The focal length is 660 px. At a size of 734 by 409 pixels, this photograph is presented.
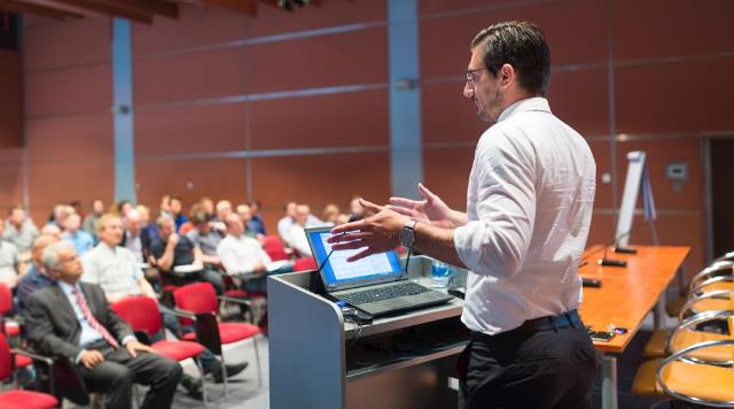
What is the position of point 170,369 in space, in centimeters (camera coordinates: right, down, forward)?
(-114, 96, 384)

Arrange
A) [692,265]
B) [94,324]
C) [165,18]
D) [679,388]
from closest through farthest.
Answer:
[679,388] → [94,324] → [692,265] → [165,18]

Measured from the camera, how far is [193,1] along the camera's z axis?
9539 millimetres

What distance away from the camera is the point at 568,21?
320 inches

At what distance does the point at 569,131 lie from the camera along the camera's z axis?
164 centimetres

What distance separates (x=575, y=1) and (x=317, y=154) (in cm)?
419

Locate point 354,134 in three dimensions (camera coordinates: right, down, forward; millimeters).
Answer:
(-177, -1019, 9680)

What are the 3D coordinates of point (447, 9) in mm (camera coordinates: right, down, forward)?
(1092, -2625, 8898)

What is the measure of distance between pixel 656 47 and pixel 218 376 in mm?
6150

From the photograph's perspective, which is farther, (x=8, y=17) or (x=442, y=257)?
(x=8, y=17)

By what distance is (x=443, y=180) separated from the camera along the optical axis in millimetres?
9016

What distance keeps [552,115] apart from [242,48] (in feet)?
31.3

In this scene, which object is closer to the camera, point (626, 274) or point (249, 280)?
point (626, 274)

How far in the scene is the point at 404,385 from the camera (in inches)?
111

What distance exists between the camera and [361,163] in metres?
9.64

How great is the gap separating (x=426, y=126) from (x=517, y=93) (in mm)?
7579

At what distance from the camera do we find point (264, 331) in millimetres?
5852

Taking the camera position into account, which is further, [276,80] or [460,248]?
[276,80]

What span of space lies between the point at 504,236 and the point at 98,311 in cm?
336

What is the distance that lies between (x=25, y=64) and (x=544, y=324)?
1338 cm

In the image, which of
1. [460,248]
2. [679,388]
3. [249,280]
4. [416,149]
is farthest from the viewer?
[416,149]

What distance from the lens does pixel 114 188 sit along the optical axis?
38.6 feet

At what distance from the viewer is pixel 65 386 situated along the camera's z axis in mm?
3566
